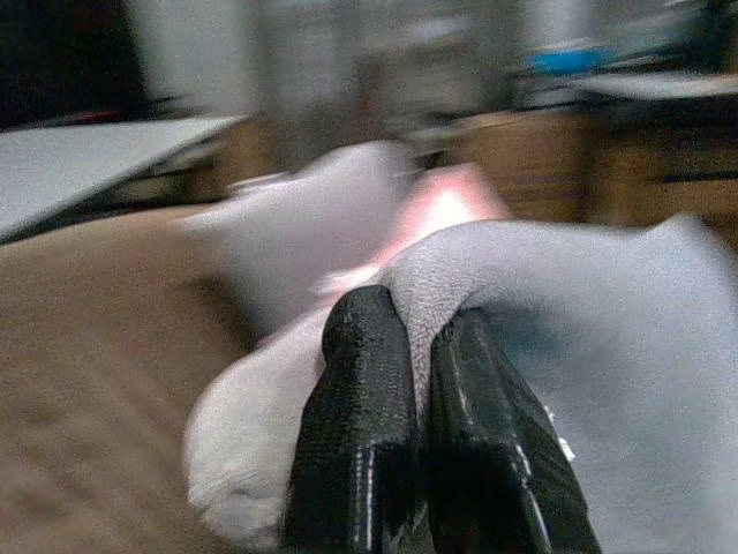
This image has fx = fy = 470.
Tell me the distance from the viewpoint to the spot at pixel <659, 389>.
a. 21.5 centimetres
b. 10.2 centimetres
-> b.
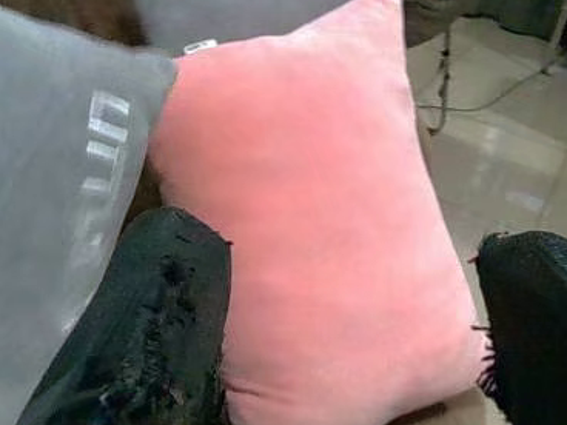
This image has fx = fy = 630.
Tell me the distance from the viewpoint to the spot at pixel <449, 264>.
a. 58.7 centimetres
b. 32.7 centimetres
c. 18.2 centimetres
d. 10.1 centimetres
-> a.
